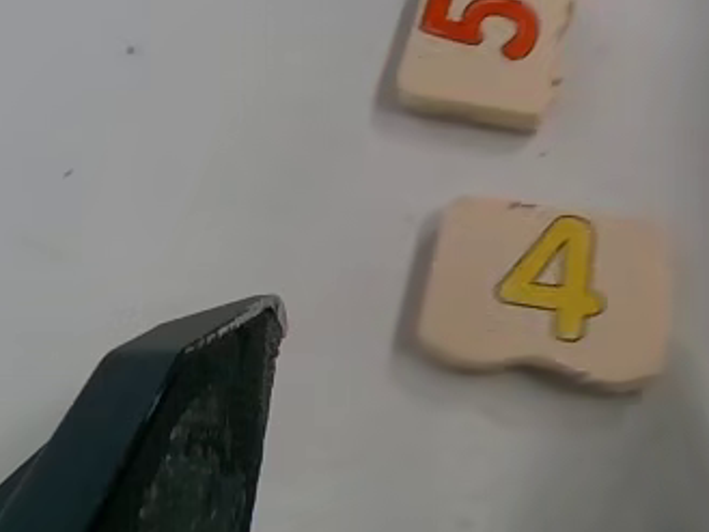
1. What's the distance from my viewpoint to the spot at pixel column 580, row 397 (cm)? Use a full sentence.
In this image, the depth of the spot at pixel column 580, row 397 is roughly 11.8 cm.
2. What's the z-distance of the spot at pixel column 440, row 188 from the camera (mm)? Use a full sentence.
The spot at pixel column 440, row 188 sits 137 mm from the camera.
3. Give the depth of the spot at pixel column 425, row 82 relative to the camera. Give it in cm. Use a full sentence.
From the viewpoint of this photo, the spot at pixel column 425, row 82 is 14.2 cm away.
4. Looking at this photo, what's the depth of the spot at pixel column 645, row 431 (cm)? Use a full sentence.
From the viewpoint of this photo, the spot at pixel column 645, row 431 is 11.5 cm away.
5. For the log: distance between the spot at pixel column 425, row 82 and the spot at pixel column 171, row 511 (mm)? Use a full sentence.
As the crow flies, the spot at pixel column 425, row 82 to the spot at pixel column 171, row 511 is 90 mm.
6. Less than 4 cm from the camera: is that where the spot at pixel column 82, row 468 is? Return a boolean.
false
